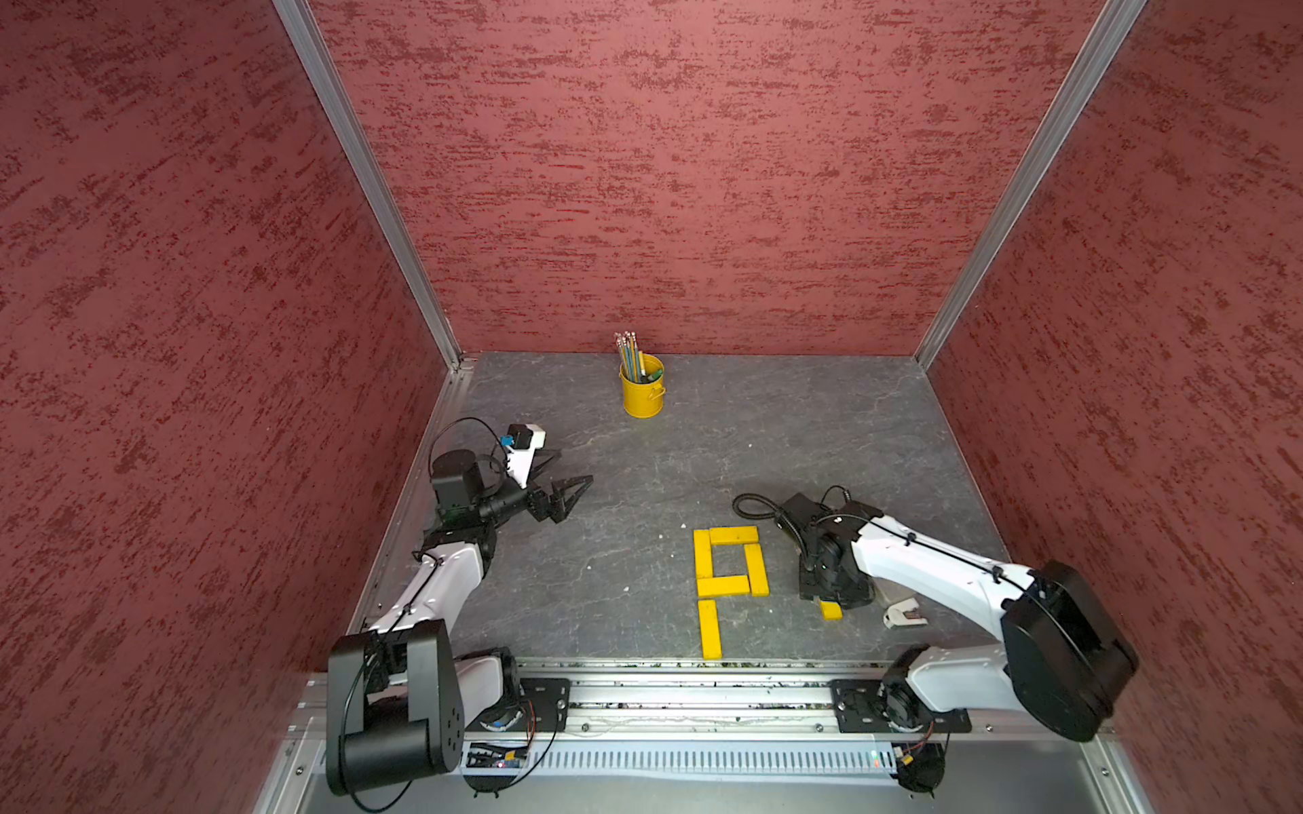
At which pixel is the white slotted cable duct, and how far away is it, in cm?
(473, 756), 73.7 cm
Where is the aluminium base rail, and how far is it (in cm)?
(759, 711), 76.5 cm
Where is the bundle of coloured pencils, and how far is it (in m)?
(630, 357), 1.039 m
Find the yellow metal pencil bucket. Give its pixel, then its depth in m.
(642, 399), 1.059 m
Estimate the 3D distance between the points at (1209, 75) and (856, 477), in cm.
75.1
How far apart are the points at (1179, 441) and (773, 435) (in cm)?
62.7
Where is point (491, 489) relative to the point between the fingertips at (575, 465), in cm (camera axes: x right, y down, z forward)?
-10.8, 2.4, -9.1
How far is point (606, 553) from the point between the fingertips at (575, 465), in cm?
19.9
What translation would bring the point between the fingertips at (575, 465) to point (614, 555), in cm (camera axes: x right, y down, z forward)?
5.7, 17.9, 8.7
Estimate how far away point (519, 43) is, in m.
0.75
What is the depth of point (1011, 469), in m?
0.97
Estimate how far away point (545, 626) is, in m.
0.83
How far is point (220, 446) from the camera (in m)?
0.61
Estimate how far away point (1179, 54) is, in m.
0.65
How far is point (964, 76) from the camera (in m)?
0.79
